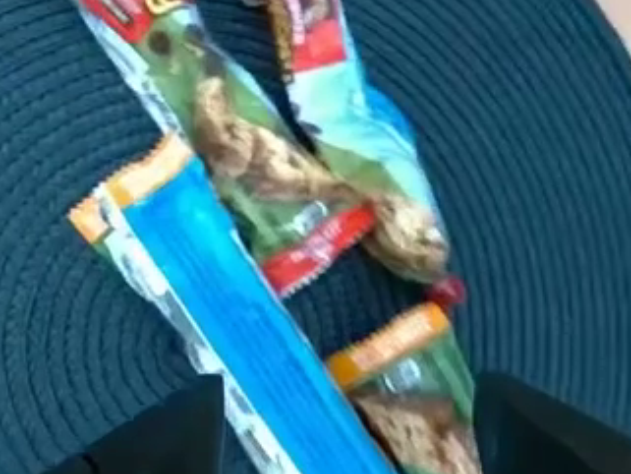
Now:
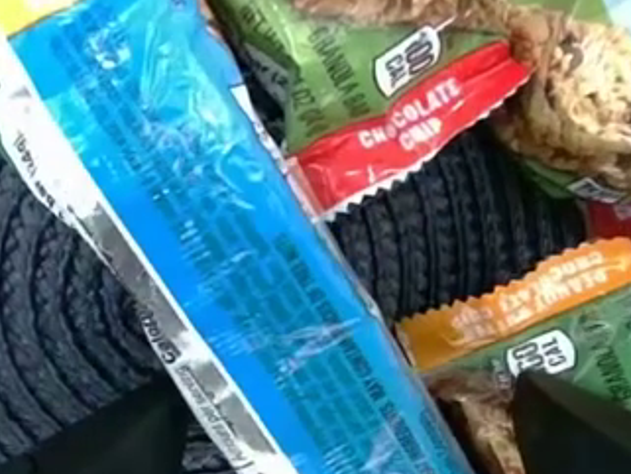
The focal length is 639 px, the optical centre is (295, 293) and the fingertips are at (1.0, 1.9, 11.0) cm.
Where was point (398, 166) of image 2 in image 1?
[312, 270]
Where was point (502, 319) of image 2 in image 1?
[379, 354]
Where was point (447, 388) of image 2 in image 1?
[354, 395]
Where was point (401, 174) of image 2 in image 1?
[314, 275]
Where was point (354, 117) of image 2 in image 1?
[287, 247]
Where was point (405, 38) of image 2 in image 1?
[307, 206]
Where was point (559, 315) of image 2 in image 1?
[409, 351]
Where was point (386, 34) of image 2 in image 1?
[298, 205]
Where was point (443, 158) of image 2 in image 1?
[339, 263]
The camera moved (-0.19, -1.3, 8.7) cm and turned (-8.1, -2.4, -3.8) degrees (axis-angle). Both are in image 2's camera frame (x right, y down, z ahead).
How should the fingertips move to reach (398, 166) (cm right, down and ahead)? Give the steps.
Same point in image 1: (312, 270)
Lens distortion: small
Without the rotation = (312, 270) rotated by (8.1, 2.4, 3.8) degrees = (344, 180)
Parallax in x = 344 - 398 = -54 px
Pixels from centre = 344 - 295 = 49 px
Depth = (focal length · move right - pixels from centre · move ahead) / parallax = (639 · (-0.19) - 49 · 8.7) / (-54) = (-121.41 - 426.3) / (-54) = -547.71 / (-54) = 10.1 cm
Right of the camera = (x - centre x) · depth / focal length = (398 - 295) · 10.1 / 639 = 1.6 cm
Down from the camera = (y - centre y) · depth / focal length = (166 - 293) · 10.1 / 639 = -2.0 cm
From the fingertips = (right, down, depth) - fingertips = (1.6, -2.0, 10.1) - (1.0, 1.9, 11.0) = (0.6, -3.9, -0.9) cm
Between the fingers? no
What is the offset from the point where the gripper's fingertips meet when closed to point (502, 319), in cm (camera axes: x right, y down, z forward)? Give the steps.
Same point in image 1: (379, 354)
Lens distortion: small
Without the rotation = (379, 354) rotated by (8.1, 2.4, 3.8) degrees = (405, 270)
Parallax in x = 405 - 502 = -97 px
Pixels from centre = 405 - 295 = 110 px
Depth = (focal length · move right - pixels from centre · move ahead) / parallax = (639 · (-0.19) - 110 · 8.7) / (-97) = (-121.41 - 957) / (-97) = -1078.41 / (-97) = 11.1 cm
Right of the camera = (x - centre x) · depth / focal length = (502 - 295) · 11.1 / 639 = 3.6 cm
Down from the camera = (y - centre y) · depth / focal length = (319 - 293) · 11.1 / 639 = 0.5 cm
From the fingertips = (right, down, depth) - fingertips = (3.6, 0.5, 11.1) - (1.0, 1.9, 11.0) = (2.6, -1.4, 0.1) cm
Between the fingers? maybe
